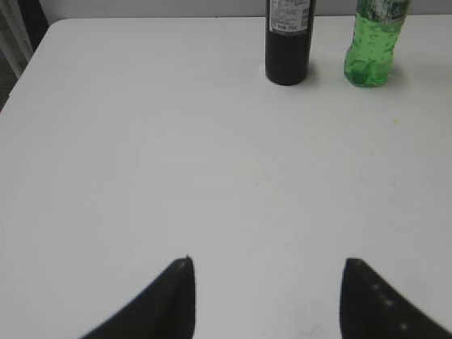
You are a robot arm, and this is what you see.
Query: How far does the wine bottle near 289,18 sit to either side of the jaws, in m? Roughly is fine.
Result: Right: 0.03 m.
Query: How far does the green bottle near 380,18 sit to either side of the jaws, in m? Roughly is fine.
Result: Right: 0.14 m.
Query: From the gripper's perspective, how far above or below its aim is the green bottle near 380,18, in m? Roughly is fine.
Result: Up: 0.08 m.
Query: Is it an upward or downward move in the gripper's image to point at the wine bottle near 289,18?
Result: Up.
Query: What distance is the green bottle near 380,18 from the camera at, in m? Roughly is fine.
Result: About 0.46 m.
